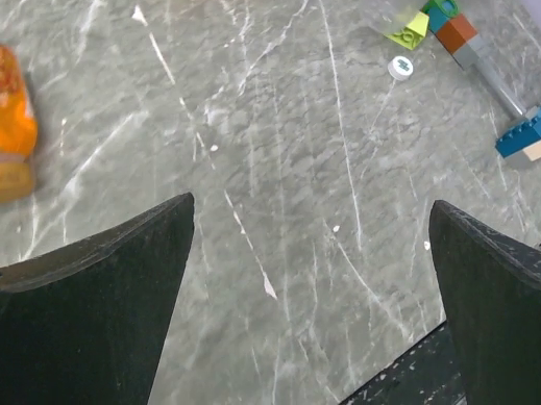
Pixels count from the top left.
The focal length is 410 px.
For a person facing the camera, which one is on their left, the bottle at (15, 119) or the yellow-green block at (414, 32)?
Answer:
the yellow-green block
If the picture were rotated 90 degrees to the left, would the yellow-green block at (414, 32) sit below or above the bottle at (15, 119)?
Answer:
above
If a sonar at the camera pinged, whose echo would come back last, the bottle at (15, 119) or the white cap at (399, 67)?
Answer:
the white cap
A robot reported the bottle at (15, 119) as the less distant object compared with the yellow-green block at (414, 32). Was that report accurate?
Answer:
yes
